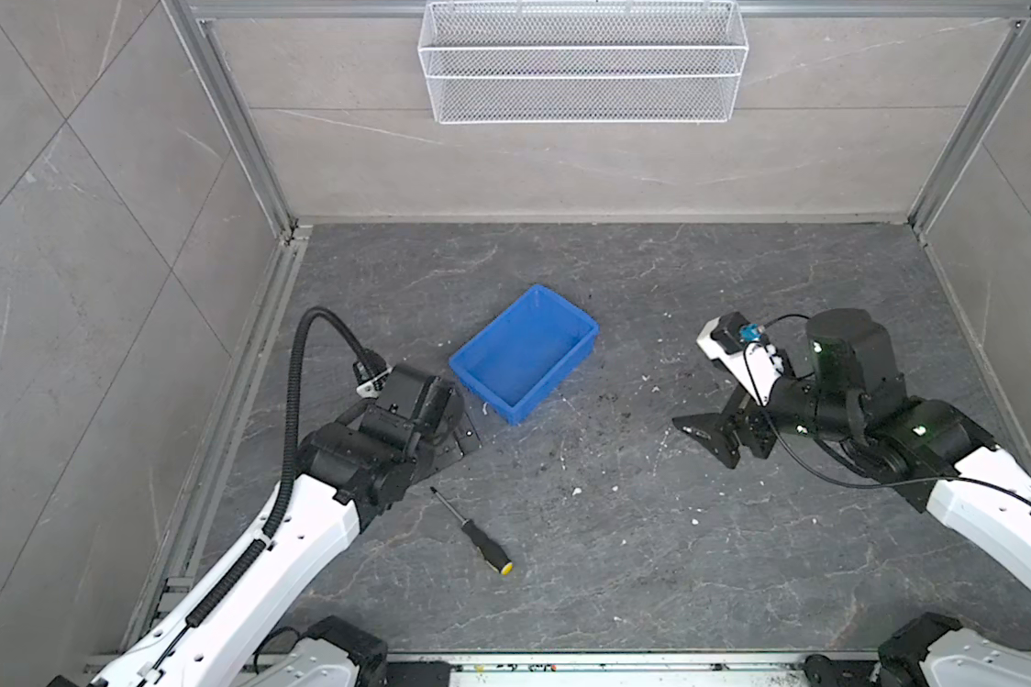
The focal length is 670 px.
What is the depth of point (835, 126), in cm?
111.6
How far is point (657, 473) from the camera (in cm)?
92.2
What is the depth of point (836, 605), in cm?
81.9
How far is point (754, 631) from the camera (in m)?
0.799
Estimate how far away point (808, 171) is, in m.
1.196
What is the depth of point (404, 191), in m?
1.229
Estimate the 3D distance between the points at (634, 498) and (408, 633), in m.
0.324
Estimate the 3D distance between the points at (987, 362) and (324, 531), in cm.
106.3
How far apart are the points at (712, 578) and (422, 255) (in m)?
0.699
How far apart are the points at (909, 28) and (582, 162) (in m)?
0.545
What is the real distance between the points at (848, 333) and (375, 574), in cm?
64.1
